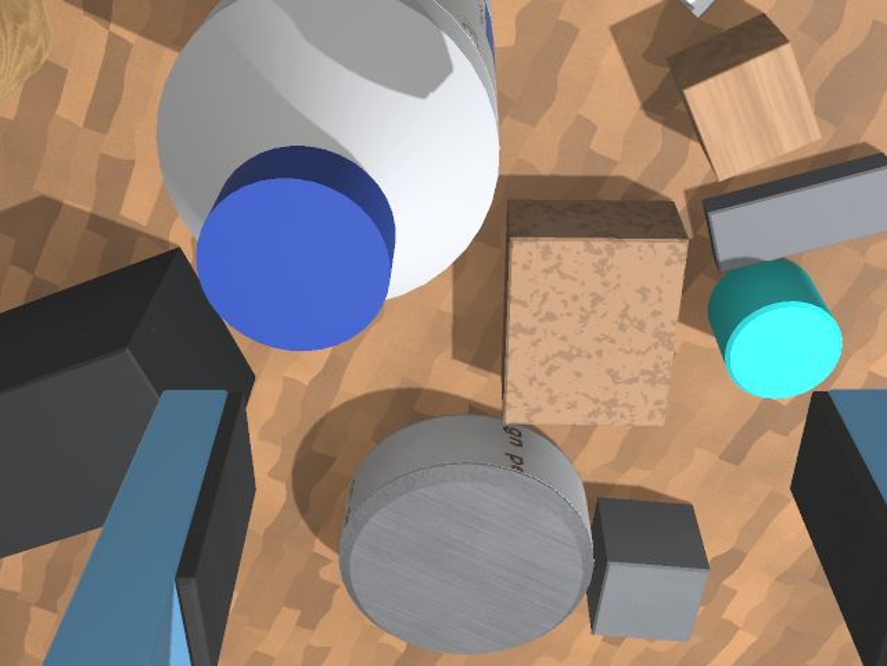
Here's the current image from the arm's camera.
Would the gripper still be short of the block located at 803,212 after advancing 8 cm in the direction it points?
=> Yes.
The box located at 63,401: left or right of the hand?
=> Left.
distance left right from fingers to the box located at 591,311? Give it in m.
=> 0.033 m right.
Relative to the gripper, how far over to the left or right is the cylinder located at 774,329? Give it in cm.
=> 8.6 cm right.
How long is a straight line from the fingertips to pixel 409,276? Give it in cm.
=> Around 7.9 cm.
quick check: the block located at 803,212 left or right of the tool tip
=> Right.
